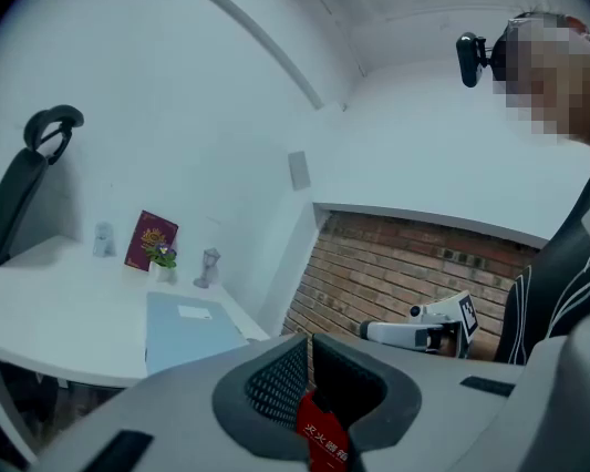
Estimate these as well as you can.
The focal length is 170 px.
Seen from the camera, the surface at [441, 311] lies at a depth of 17 centimeters.
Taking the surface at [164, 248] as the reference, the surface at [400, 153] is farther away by 21 centimeters.
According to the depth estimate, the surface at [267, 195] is 94 centimeters from the camera.
